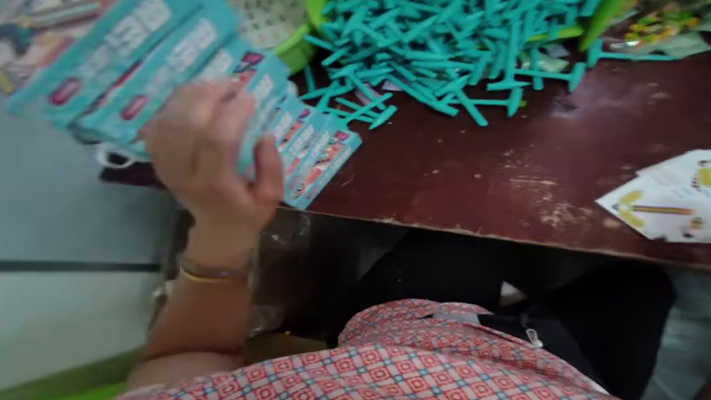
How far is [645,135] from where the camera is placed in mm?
427

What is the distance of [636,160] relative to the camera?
1.374 feet

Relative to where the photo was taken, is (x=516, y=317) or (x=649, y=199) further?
(x=649, y=199)

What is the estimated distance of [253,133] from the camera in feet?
1.298

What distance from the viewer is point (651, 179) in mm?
405

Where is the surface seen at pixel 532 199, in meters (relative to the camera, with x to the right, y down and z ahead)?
(0.255, -0.001, 0.435)

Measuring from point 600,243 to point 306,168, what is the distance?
0.436 meters

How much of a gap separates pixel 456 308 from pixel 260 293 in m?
0.450

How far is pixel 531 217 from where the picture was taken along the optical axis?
42.4 cm

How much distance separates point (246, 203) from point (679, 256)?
0.531 m

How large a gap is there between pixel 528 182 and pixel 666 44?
1.143 feet

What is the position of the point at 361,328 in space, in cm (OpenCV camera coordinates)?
(0.9, 22.6, 39.9)

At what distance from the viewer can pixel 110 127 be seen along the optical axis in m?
0.300

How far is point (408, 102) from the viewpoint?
0.545m

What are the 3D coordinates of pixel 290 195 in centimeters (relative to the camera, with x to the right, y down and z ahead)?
(-9.4, -0.7, 48.6)

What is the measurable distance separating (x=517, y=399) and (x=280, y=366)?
0.153 metres

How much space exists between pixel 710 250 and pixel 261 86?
0.613m

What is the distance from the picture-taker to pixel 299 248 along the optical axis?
2.651 feet

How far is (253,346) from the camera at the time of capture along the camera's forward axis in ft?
2.136
